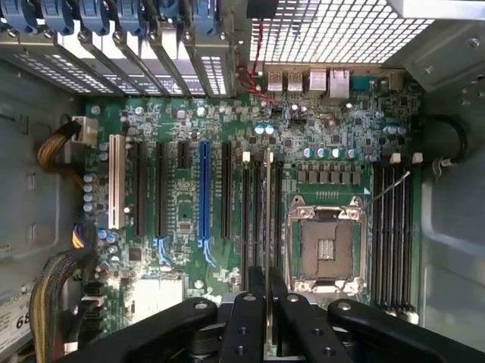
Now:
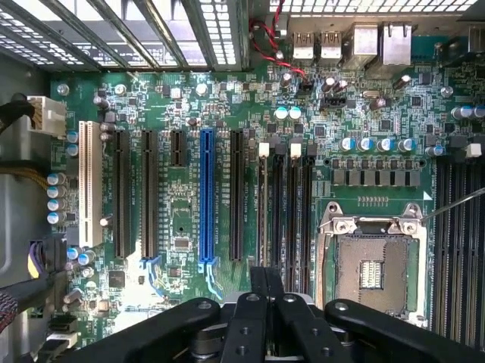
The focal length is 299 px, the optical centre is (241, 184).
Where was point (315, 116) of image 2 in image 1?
[285, 131]
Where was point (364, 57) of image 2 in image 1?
[318, 91]
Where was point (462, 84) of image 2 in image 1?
[391, 109]
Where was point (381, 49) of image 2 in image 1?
[329, 86]
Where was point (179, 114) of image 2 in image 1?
[184, 129]
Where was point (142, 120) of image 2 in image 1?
[156, 134]
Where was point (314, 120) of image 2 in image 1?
[283, 135]
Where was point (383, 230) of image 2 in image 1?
[334, 216]
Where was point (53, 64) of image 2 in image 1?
[90, 92]
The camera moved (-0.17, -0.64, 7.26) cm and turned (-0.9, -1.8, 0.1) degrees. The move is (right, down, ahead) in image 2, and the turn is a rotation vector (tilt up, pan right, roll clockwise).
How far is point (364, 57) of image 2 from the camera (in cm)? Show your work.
Same point in image 1: (318, 91)
Lens distortion: small
With the camera's turn undone = (318, 91) rotated by (0.9, 1.8, -0.1) degrees = (328, 85)
Disparity in x = 328 - 364 = -36 px
Pixels from centre = 328 - 241 = 87 px
Depth = (focal length × move right - pixels from centre × move ahead) / disparity = (299 × (-0.17) - 87 × 7.26) / (-36) = (-50.83 - 631.62) / (-36) = -682.45 / (-36) = 19.0 cm
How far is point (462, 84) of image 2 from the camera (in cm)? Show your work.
Same point in image 1: (391, 109)
Lens distortion: small
With the camera's turn undone = (391, 109) rotated by (0.9, 1.8, -0.1) degrees = (403, 102)
Disparity in x = 403 - 462 = -59 px
Pixels from centre = 403 - 241 = 162 px
Depth = (focal length × move right - pixels from centre × move ahead) / disparity = (299 × (-0.17) - 162 × 7.26) / (-59) = (-50.83 - 1176.12) / (-59) = -1226.95 / (-59) = 20.8 cm
